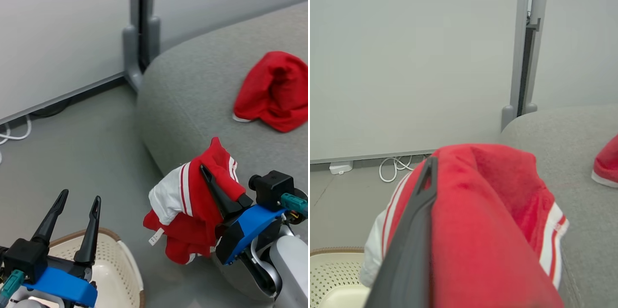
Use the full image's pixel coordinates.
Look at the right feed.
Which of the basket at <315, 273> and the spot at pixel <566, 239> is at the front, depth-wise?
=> The spot at pixel <566, 239>.
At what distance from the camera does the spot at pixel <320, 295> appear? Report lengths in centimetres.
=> 45.7cm.
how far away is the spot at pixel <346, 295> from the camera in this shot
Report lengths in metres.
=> 0.479m.
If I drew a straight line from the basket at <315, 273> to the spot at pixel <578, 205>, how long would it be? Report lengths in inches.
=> 21.7in.
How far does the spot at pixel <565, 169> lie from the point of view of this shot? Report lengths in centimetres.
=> 31.7cm.
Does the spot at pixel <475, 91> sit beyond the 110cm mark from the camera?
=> No.
